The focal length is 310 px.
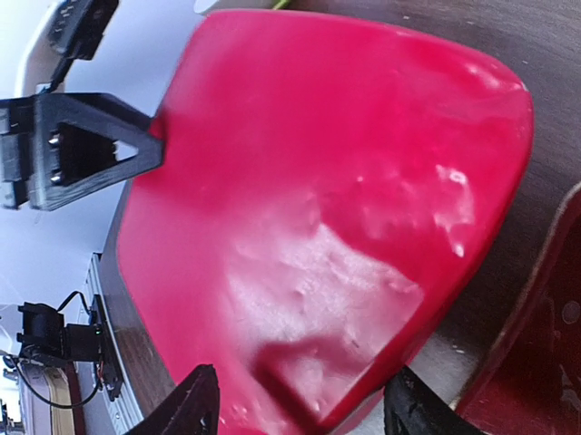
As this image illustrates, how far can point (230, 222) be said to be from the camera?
4.43 inches

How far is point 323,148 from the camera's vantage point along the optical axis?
0.09 metres

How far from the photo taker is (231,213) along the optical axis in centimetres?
11.3

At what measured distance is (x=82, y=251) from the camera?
0.54 metres

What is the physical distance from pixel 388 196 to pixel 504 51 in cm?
13.9

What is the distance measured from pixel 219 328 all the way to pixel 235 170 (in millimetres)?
60

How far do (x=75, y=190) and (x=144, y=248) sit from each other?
5.4cm

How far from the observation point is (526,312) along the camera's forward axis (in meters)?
0.10

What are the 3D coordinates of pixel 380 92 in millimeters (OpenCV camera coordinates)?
(24, -35, 80)

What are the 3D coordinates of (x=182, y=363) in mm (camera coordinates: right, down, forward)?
(-51, 68, 123)

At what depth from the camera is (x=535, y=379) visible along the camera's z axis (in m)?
0.09

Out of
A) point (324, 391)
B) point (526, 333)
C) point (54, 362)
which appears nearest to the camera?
point (324, 391)

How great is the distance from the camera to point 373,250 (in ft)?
0.25

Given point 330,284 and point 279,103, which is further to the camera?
point 279,103

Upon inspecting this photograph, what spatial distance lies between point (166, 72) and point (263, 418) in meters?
0.57

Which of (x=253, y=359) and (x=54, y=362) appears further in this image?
(x=54, y=362)

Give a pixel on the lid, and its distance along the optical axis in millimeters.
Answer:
[345,208], 83 millimeters

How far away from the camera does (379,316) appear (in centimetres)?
7.2
